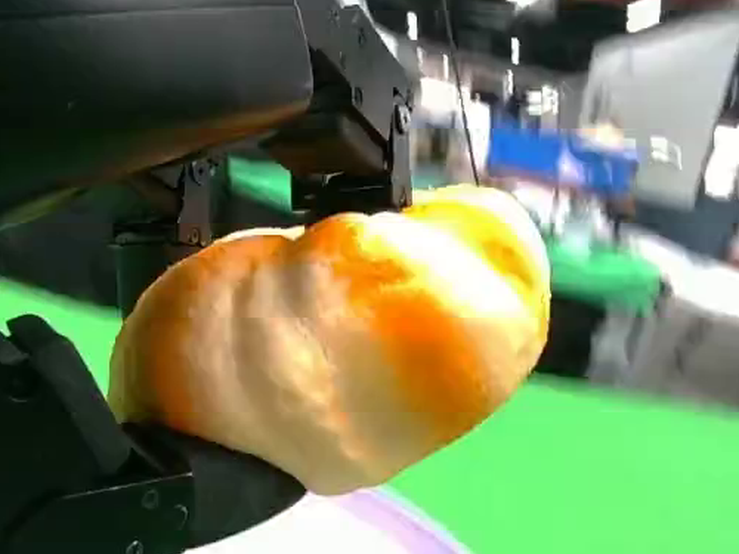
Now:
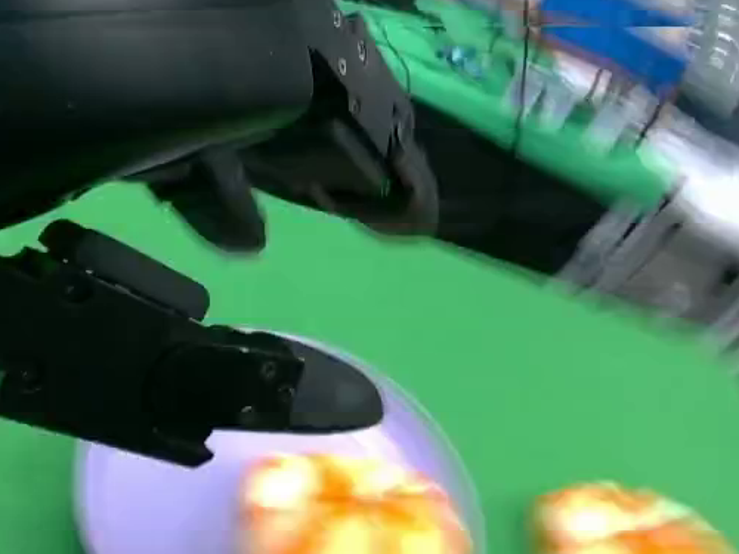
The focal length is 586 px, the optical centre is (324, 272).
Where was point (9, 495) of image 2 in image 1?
out of view
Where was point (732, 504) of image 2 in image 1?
out of view
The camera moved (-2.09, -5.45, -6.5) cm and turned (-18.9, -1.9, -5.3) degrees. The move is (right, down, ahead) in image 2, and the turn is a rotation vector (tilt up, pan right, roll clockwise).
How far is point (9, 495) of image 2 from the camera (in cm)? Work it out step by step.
In image 1: out of view, so can't triangulate
Depth by eye: about 25.1 cm
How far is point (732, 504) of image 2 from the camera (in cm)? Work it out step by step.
In image 1: out of view, so can't triangulate
Depth by eye: about 37.7 cm
